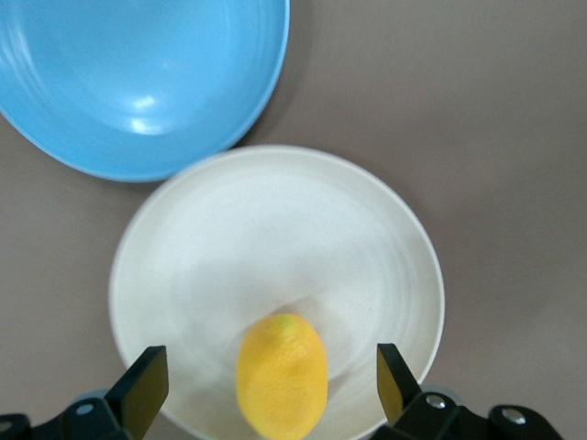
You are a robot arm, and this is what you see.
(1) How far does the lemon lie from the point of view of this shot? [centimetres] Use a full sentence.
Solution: Judging by eye, the lemon is 21.4 cm from the camera.
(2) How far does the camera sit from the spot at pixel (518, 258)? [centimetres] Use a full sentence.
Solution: Along the camera's viewing axis, the spot at pixel (518, 258) is 26.1 cm out.
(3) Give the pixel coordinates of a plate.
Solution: (274, 228)
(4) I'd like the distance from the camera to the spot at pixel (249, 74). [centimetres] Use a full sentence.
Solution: From the viewpoint of this photo, the spot at pixel (249, 74) is 23.0 cm away.
